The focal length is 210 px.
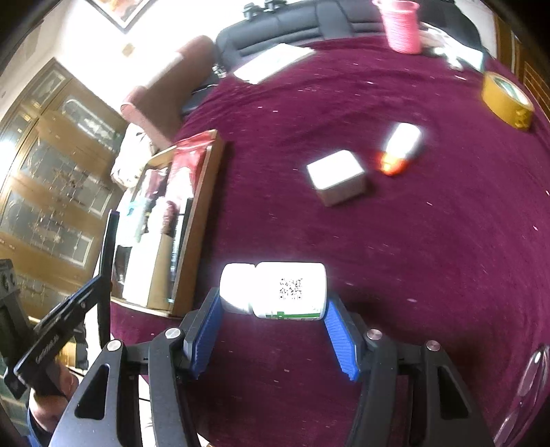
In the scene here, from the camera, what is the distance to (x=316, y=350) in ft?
0.57

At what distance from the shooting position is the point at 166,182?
12.48 inches

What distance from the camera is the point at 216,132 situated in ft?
1.07

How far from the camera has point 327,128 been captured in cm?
26.7

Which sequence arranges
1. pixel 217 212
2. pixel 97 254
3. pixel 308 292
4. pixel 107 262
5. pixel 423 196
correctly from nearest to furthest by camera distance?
pixel 308 292
pixel 107 262
pixel 423 196
pixel 217 212
pixel 97 254

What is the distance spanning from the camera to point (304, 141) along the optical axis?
27.6cm

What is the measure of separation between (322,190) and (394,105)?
206 mm

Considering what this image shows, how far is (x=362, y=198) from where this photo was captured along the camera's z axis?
0.21 metres

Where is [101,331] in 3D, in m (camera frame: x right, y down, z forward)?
(-0.155, 0.086, 0.131)

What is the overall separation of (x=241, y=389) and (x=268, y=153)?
1.022ft

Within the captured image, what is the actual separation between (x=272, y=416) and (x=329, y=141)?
0.34 metres

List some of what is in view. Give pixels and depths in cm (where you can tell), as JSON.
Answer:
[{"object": "white bottle", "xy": [275, 289], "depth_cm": 11.1}, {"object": "small white box", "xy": [337, 177], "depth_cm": 19.2}, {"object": "maroon cloth", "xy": [412, 258], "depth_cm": 16.4}, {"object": "yellow tape roll", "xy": [505, 100]}, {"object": "pink cup", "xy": [402, 24]}]

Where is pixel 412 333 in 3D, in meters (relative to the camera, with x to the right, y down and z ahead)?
(0.123, 0.084, 0.140)

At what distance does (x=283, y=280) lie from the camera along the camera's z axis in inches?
4.43

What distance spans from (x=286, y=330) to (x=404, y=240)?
0.14m

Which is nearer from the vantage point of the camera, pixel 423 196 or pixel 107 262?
pixel 107 262

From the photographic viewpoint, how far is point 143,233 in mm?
278

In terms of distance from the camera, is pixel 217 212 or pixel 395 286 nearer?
pixel 395 286
